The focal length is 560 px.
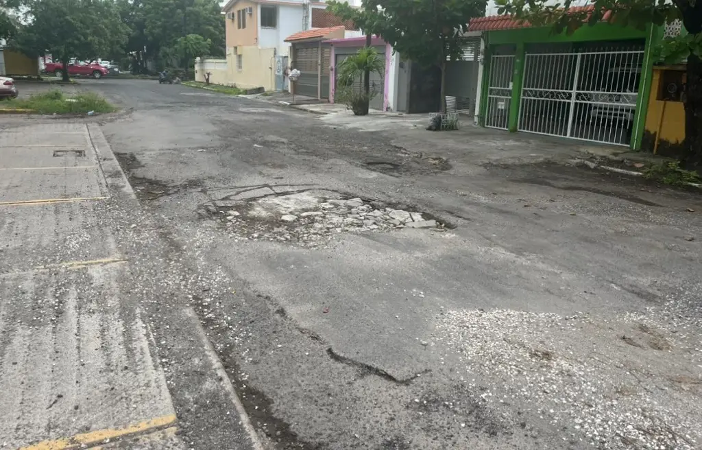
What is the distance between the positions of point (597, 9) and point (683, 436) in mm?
8079

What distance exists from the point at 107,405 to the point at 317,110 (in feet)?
66.4

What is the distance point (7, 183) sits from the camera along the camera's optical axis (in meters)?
8.21

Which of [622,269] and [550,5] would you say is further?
[550,5]

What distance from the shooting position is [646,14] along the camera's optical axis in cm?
864

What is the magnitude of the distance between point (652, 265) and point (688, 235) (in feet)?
4.48

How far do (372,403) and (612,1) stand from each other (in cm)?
826

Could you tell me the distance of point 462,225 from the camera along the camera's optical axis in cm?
669

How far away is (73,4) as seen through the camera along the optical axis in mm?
39406

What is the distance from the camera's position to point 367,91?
67.6 feet

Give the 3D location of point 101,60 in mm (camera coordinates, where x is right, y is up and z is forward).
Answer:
(-28706, 18914, 64250)

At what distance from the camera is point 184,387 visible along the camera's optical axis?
3.30 m

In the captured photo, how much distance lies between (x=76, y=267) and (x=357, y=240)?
2765 mm

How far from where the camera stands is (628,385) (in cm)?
339

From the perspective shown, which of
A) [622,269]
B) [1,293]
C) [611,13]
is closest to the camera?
[1,293]

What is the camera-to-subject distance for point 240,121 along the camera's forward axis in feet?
57.7

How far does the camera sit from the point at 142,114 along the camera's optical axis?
18.9m

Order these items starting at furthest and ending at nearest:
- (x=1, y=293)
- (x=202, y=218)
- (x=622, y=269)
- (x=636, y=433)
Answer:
1. (x=202, y=218)
2. (x=622, y=269)
3. (x=1, y=293)
4. (x=636, y=433)

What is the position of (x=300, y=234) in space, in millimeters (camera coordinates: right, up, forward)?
(-561, -103, 6211)

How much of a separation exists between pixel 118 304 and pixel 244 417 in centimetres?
186

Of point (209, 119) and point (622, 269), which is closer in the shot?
point (622, 269)

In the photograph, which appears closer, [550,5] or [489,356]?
[489,356]

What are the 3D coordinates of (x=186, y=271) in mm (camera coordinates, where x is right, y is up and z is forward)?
(-1502, -428, 5082)
